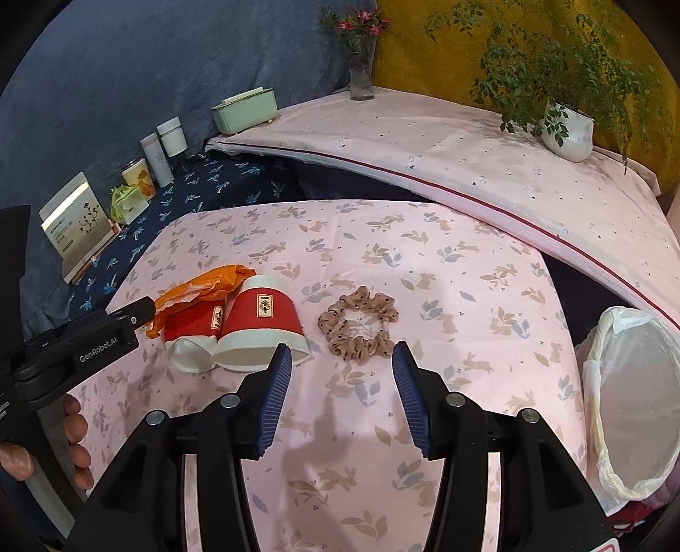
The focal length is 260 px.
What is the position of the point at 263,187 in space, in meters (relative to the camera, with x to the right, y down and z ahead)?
(-0.210, -0.263, 0.655)

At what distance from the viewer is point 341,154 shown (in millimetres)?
434

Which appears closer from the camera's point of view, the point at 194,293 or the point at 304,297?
the point at 194,293

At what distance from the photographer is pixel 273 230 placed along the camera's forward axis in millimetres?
359

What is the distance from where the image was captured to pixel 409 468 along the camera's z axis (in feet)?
0.517

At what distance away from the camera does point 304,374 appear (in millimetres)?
221

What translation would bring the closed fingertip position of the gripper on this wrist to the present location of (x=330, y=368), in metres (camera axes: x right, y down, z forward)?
(-0.011, 0.036, 0.094)

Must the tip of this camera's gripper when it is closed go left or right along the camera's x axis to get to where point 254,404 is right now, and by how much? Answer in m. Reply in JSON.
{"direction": "left", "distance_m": 0.030}

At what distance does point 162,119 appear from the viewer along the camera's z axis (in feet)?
1.877

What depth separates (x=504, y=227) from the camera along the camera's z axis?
30.4 centimetres

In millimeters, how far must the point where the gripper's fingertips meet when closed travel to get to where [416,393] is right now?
52

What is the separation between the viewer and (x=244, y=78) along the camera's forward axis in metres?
0.669

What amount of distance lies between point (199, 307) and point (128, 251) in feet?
1.396

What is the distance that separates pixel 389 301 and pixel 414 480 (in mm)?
160

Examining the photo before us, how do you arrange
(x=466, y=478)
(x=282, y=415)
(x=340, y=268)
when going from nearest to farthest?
(x=466, y=478)
(x=282, y=415)
(x=340, y=268)

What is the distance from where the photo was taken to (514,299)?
238 mm

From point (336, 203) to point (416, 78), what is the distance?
2.829 ft

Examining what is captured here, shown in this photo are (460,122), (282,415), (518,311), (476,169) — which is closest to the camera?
(282,415)

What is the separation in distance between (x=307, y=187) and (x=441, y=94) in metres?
0.671

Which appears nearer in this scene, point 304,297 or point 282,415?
point 282,415

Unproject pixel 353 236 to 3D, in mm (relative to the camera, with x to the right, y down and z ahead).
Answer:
(15, -62, 332)

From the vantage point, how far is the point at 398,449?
0.556 ft

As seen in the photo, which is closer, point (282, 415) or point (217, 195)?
point (282, 415)

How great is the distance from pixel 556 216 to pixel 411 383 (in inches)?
13.86

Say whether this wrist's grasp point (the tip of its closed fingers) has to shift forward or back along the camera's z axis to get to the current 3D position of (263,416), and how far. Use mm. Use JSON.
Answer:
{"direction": "back", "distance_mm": 55}

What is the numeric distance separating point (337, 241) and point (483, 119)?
0.660 metres

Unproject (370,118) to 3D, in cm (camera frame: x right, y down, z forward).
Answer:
(7.7, -44.8, 60.3)
